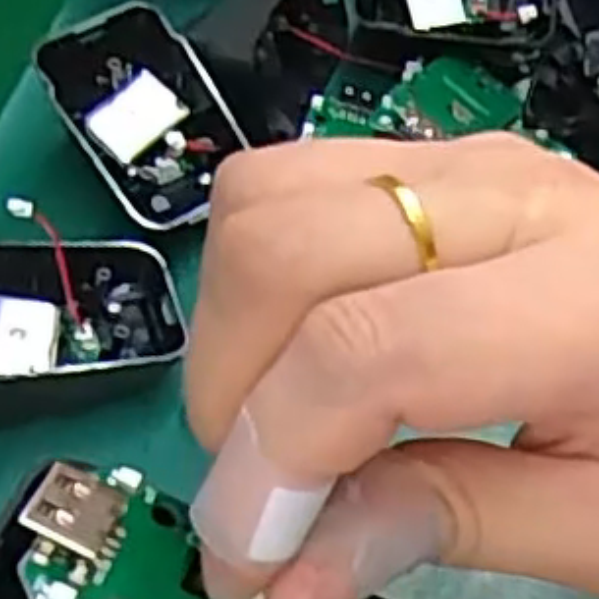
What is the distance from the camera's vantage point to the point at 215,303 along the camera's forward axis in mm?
153

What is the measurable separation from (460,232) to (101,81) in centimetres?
24.1

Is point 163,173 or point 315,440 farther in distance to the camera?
point 163,173

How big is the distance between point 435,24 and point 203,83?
3.45 inches

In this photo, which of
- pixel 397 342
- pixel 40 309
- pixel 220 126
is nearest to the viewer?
pixel 397 342

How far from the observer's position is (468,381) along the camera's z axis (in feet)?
0.467

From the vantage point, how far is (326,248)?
0.149 m

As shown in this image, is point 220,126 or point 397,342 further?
point 220,126

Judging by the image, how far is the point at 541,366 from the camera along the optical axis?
5.69 inches

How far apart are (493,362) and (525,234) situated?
21mm

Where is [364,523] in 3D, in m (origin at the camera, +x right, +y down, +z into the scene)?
(0.009, 0.031, 0.161)

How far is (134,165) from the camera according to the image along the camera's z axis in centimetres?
37.0

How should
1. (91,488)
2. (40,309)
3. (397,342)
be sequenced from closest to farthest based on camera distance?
(397,342), (91,488), (40,309)

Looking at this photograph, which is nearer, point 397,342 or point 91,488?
point 397,342

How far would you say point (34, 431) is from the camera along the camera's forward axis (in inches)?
12.83

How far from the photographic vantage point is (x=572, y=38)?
408 mm

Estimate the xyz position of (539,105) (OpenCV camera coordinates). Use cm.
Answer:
(8.2, -6.6, 39.7)

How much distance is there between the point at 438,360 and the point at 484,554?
0.043 m

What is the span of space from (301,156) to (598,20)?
27.0 centimetres

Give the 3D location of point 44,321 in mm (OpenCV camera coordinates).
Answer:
(-69, 6, 330)

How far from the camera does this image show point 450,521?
0.546 feet

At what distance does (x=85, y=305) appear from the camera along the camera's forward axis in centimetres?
33.9

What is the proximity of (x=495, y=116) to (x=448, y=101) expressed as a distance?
0.72 inches
